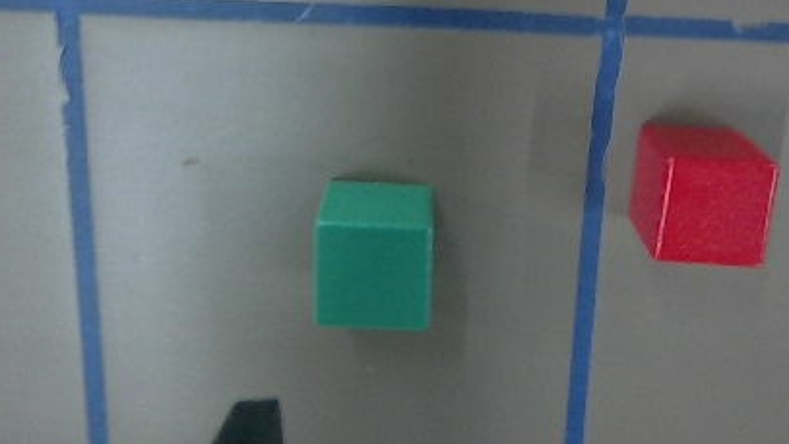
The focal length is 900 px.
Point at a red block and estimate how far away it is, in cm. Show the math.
Pixel: (702, 190)
Edge pixels: (632, 185), (774, 205)
Apparent size = sqrt((774 - 632)^2 + (205 - 185)^2) = 143 px
Actual size ≈ 6.9 cm
Distance from the camera = focal length * actual size / apparent size = 900 * 6.9 / 143 = 43.4 cm
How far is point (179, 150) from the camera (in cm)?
44.3
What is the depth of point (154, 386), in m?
0.479
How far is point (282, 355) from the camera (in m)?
0.479
